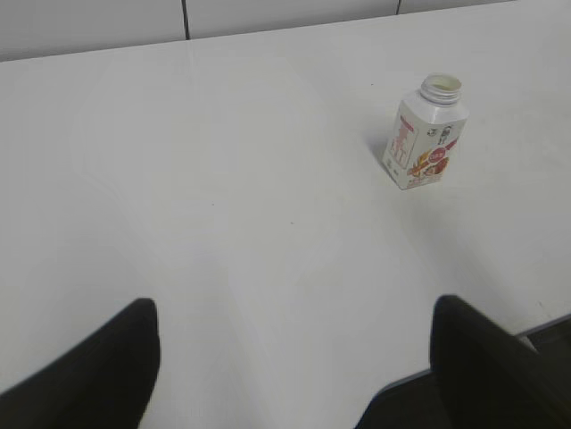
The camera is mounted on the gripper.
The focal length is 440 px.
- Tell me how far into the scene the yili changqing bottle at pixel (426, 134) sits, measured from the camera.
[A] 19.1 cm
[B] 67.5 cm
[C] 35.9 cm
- C
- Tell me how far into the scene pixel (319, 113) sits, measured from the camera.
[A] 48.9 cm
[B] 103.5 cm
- A
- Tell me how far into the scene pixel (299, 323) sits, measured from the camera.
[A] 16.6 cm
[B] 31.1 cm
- B
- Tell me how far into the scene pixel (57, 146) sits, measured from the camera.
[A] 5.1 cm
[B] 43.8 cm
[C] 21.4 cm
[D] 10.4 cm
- B
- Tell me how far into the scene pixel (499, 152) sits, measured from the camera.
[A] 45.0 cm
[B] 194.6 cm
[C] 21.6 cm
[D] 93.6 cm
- A
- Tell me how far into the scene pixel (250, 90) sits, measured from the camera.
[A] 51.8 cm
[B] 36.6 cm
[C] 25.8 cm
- A
